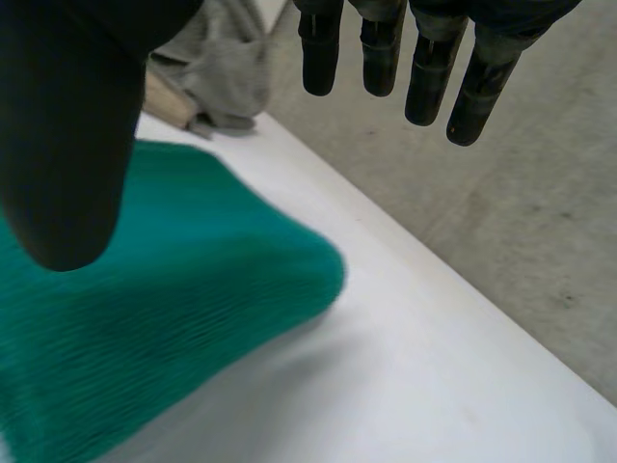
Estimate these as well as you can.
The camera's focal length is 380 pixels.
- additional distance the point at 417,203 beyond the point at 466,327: 239 mm
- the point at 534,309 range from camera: 564 mm
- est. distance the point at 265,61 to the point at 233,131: 111 mm
